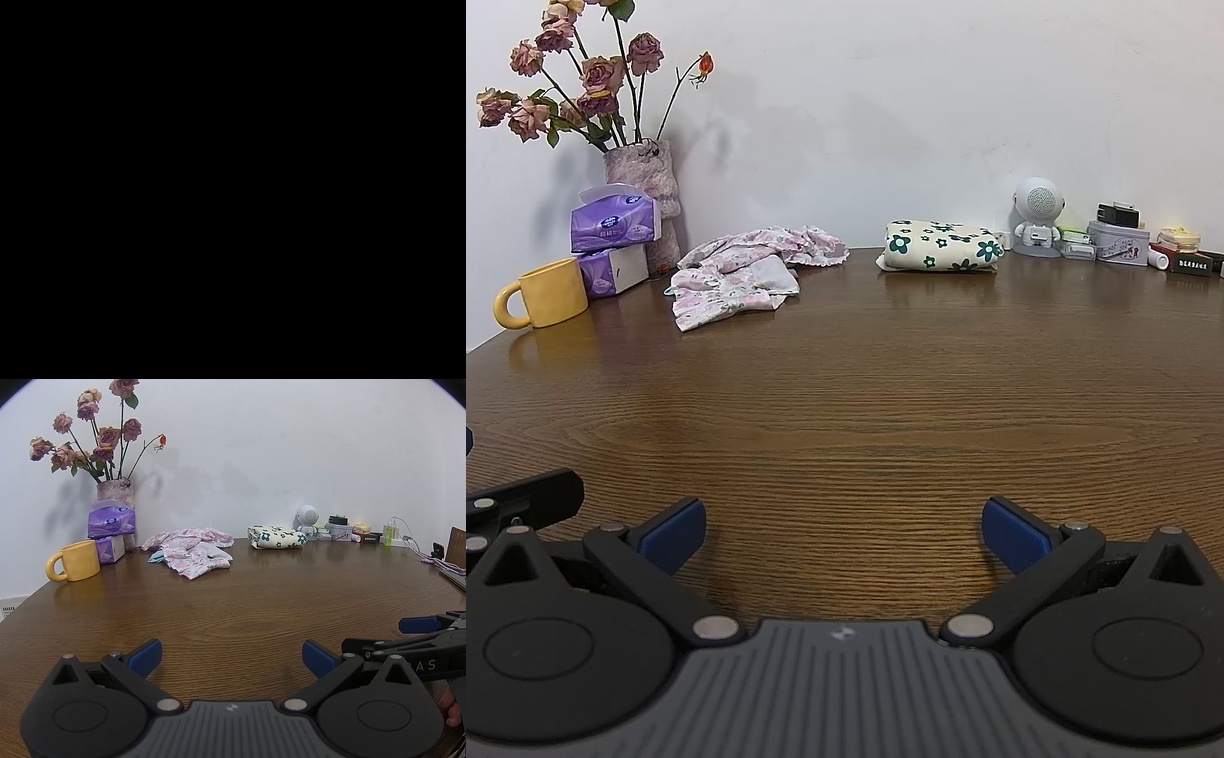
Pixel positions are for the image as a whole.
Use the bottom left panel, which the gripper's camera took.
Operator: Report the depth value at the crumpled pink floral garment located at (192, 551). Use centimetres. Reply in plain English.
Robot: The camera sees the crumpled pink floral garment located at (192, 551) at a depth of 50 cm.
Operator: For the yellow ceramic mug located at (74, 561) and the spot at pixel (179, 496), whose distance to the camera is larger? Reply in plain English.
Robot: Measured from the camera, the farther of the yellow ceramic mug located at (74, 561) and the spot at pixel (179, 496) is the spot at pixel (179, 496).
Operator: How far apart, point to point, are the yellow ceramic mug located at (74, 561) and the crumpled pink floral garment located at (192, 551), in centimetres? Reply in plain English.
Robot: Straight-line distance, the yellow ceramic mug located at (74, 561) to the crumpled pink floral garment located at (192, 551): 28 cm.
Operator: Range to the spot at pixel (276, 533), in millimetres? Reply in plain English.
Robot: The camera is separated from the spot at pixel (276, 533) by 589 mm.
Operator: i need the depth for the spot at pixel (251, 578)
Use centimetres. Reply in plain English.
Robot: The estimated depth of the spot at pixel (251, 578) from the camera is 39 cm.
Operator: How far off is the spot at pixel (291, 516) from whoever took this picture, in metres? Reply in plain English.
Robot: The estimated depth of the spot at pixel (291, 516) from the camera is 0.80 m.
